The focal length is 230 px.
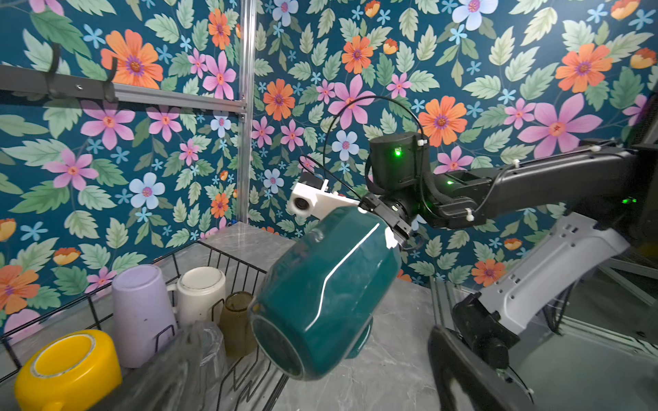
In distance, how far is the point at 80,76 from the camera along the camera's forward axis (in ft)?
1.36

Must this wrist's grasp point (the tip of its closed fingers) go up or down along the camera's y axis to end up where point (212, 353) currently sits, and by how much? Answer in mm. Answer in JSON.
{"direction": "down", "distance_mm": 131}

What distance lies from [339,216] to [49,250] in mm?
577

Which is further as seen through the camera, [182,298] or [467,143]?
[467,143]

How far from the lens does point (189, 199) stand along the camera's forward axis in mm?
708

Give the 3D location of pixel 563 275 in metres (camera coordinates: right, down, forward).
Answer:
(0.357, 0.090, 0.329)

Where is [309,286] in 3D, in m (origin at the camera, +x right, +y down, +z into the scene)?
(-0.004, 0.051, 0.160)

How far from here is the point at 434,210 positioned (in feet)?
0.96

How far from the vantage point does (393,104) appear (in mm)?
656

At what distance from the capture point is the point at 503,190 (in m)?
0.28

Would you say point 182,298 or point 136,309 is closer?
point 136,309

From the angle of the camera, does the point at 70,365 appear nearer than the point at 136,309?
Yes

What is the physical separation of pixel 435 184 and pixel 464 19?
0.51m

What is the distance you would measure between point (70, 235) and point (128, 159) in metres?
0.18

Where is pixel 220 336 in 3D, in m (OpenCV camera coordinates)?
(-0.135, 0.171, 0.327)

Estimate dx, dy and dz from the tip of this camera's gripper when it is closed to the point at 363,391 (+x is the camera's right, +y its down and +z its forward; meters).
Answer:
(0.085, 0.249, 0.307)

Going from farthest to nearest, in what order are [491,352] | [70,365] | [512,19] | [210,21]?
[210,21]
[512,19]
[491,352]
[70,365]

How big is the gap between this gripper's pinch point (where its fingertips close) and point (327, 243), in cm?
9.2

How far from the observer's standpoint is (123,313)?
0.33 m

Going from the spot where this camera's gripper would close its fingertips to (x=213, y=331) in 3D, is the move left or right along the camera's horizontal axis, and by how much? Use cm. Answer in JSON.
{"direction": "left", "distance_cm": 14.6}

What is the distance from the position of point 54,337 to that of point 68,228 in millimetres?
187

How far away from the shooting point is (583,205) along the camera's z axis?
329 millimetres

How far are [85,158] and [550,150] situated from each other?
1036mm

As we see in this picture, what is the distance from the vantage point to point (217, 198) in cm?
81.5

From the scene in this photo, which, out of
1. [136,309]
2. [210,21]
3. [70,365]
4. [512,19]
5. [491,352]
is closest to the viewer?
[70,365]

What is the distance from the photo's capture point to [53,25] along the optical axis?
0.37 m

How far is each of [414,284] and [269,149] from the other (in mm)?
648
